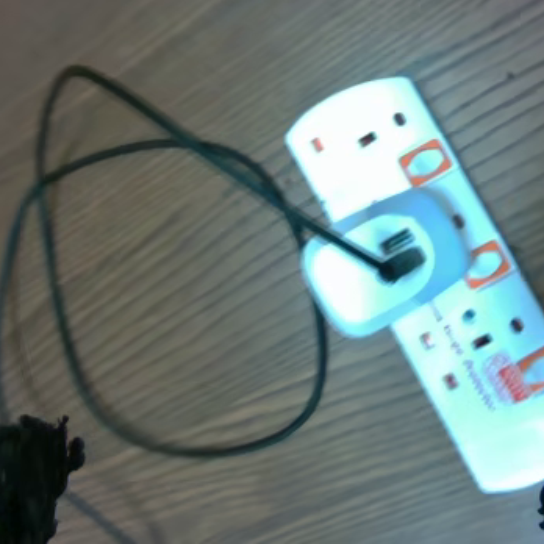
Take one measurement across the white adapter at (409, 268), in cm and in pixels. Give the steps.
Actual span: about 20.6 cm
Endpoints: (316, 106), (532, 481)
Apparent span = sqrt((532 - 316)^2 + (481 - 106)^2) = 433 px
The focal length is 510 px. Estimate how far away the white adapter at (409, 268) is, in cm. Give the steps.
Depth = focal length * actual span / apparent span = 510 * 20.6 / 433 = 24.3 cm
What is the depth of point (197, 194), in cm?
30.1
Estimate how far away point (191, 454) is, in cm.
32.7
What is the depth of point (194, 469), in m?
0.328
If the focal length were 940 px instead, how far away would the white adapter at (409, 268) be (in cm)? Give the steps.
Depth = focal length * actual span / apparent span = 940 * 20.6 / 433 = 44.7 cm
